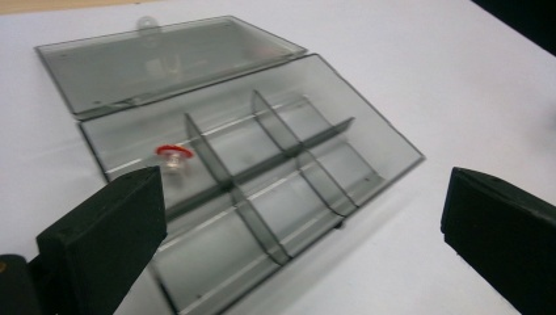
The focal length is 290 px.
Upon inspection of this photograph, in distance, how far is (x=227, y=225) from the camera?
0.600ft

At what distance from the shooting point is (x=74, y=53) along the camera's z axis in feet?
0.745

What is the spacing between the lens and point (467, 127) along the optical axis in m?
0.313

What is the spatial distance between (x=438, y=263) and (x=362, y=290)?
69mm

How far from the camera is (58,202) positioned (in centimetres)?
16.9

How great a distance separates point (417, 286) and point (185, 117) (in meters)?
0.199

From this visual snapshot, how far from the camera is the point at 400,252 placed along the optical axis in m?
0.206

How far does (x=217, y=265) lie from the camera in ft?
0.552

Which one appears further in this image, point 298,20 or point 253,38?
point 298,20

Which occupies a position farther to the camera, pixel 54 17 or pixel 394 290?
pixel 54 17

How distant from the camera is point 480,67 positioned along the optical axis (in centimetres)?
40.0

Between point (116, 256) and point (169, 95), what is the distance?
13.3cm

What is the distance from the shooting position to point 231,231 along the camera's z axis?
0.595 ft

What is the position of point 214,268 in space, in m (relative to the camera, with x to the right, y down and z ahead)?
(-0.038, 0.065, 0.167)

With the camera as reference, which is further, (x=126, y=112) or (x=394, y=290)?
(x=394, y=290)

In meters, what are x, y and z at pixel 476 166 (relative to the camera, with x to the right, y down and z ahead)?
(0.197, 0.008, 0.280)

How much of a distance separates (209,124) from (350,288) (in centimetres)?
15.5

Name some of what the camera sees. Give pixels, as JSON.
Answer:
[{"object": "red ring", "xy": [175, 156]}]
